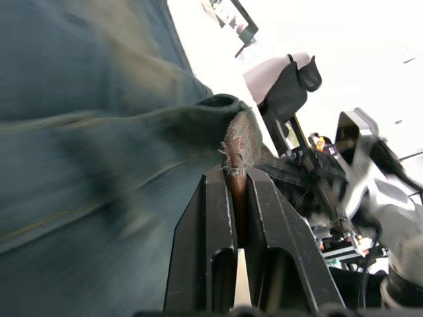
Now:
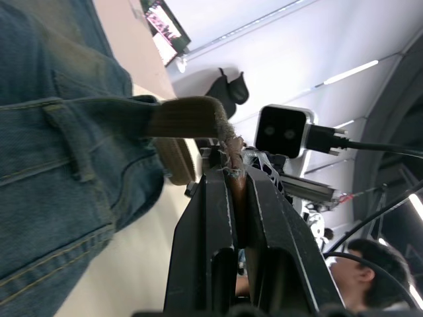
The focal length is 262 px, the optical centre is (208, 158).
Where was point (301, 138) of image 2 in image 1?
moved
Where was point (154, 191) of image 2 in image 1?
hidden
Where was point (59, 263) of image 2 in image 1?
hidden
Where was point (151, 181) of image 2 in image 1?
hidden
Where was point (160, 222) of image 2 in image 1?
hidden
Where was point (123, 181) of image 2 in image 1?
hidden
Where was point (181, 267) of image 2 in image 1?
on the gripper
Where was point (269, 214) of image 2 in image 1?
on the gripper
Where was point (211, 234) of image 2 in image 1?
on the gripper
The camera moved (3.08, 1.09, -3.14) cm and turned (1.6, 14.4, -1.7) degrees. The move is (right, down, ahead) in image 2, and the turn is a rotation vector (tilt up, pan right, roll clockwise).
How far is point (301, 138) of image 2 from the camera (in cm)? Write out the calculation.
In image 1: it moved, so can't triangulate
Estimated depth ≈ 21.4 cm
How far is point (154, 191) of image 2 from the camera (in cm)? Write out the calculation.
In image 1: hidden, so can't triangulate
Estimated depth ≈ 29.3 cm
